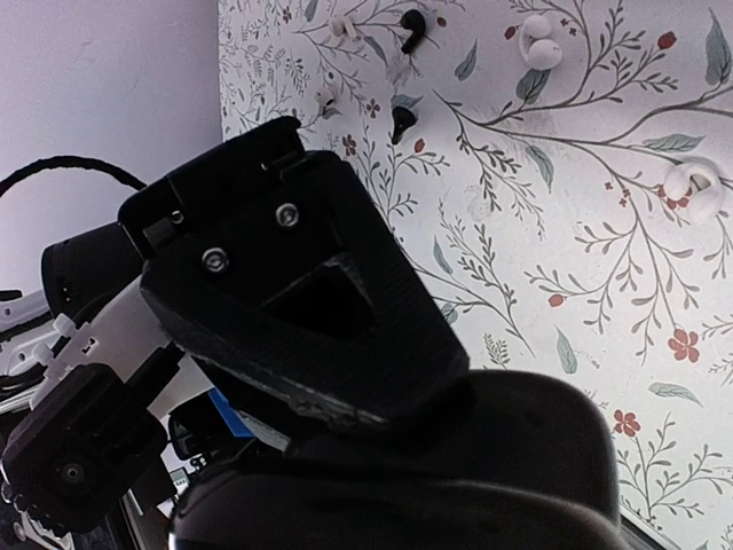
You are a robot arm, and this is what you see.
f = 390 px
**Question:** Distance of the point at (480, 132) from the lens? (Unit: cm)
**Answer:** 21.0

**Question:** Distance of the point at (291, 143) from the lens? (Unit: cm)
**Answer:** 11.8

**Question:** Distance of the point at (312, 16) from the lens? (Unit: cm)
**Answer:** 29.6

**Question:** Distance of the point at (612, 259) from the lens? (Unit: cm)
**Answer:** 16.8

